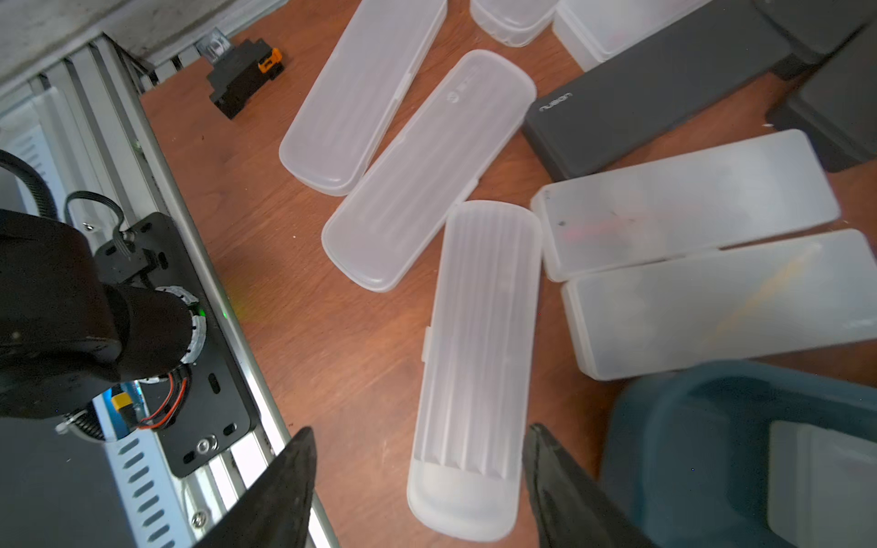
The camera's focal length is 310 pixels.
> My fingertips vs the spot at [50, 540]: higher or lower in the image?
higher
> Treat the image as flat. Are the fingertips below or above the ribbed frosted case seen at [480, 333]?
below
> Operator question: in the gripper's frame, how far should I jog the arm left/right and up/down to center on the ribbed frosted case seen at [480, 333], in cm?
right by 4.2 centimetres / down by 5.9 centimetres
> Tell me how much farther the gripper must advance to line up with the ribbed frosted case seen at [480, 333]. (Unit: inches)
5.1 inches
